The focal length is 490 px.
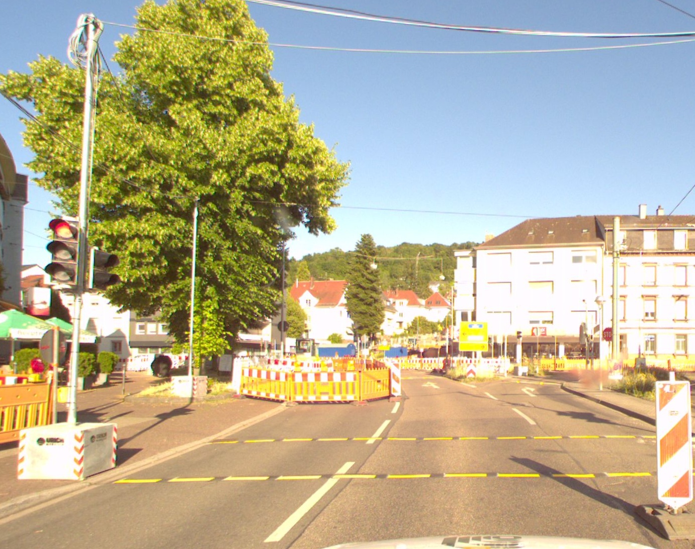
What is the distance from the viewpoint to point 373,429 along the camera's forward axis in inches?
390

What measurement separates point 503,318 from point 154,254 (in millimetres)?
37245

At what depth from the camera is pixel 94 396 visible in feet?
61.0

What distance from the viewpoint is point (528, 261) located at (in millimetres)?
46840

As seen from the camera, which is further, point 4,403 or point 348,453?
point 4,403

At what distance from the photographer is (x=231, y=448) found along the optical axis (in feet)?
28.9

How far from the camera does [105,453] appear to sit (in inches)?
289

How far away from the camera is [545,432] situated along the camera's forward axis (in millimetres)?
8559

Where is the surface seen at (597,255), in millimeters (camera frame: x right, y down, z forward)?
(24103, -2258, 43785)

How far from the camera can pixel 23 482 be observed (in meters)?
6.84

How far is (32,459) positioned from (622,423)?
10364mm

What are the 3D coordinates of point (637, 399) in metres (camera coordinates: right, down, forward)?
(8.93, 3.69, 13.16)

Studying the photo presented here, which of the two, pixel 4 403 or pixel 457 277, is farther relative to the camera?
pixel 457 277

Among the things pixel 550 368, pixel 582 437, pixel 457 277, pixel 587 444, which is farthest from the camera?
pixel 457 277

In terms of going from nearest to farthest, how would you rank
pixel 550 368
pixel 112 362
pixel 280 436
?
pixel 280 436, pixel 112 362, pixel 550 368

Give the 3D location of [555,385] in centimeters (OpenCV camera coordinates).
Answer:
(983, 507, 2123)

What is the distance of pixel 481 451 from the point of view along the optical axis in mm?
7114

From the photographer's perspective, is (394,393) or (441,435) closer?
(441,435)

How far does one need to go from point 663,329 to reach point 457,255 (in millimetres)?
21810

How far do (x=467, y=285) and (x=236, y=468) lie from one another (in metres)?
45.3

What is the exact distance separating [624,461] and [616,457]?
29 centimetres

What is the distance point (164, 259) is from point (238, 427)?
26.0 ft

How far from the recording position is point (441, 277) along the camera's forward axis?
143 feet
